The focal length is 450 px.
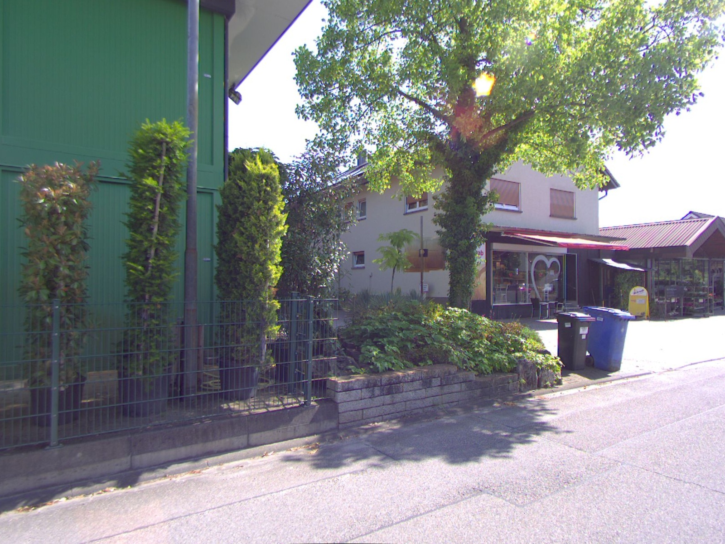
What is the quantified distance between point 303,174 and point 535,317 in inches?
564

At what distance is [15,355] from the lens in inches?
218

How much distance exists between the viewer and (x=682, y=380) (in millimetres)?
7202

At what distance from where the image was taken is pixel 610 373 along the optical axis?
775 cm

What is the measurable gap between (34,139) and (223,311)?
364cm

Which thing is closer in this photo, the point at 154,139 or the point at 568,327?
the point at 154,139

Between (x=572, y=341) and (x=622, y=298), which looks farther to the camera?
(x=622, y=298)

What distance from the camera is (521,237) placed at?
19.8 metres

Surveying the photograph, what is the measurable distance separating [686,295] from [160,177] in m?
28.5

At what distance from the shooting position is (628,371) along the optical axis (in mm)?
7884

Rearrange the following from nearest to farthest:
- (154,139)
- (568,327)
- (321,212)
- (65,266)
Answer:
(65,266) < (154,139) < (321,212) < (568,327)

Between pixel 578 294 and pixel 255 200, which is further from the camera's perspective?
pixel 578 294

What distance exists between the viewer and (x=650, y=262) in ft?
74.4

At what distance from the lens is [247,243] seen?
431 centimetres

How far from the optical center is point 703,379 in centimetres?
740

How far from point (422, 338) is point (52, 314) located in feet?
15.3

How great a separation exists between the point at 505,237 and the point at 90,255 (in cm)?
1659

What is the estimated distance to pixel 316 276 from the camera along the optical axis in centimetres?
567

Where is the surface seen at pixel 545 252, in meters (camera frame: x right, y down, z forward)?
(8.92, -0.91, 22.17)

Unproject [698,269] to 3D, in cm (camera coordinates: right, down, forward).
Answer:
(1875, -14, 2567)

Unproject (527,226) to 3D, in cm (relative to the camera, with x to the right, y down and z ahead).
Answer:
(683, -179, 1881)

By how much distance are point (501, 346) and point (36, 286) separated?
245 inches

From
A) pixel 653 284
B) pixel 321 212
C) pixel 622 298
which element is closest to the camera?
pixel 321 212
